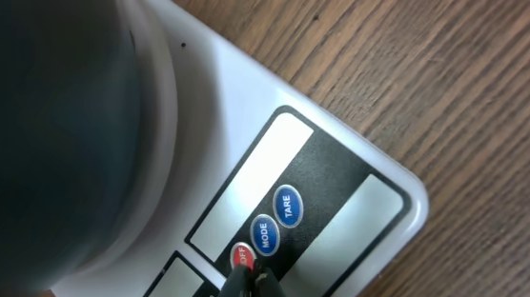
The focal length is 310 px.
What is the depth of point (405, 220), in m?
0.10
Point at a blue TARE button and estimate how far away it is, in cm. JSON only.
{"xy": [286, 206], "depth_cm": 11.2}
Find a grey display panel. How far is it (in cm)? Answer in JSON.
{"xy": [247, 181], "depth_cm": 11.7}
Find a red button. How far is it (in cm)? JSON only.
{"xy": [242, 254], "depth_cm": 11.9}
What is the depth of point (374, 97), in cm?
11.9
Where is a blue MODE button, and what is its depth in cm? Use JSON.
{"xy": [263, 234], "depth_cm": 11.6}
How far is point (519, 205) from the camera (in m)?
0.10
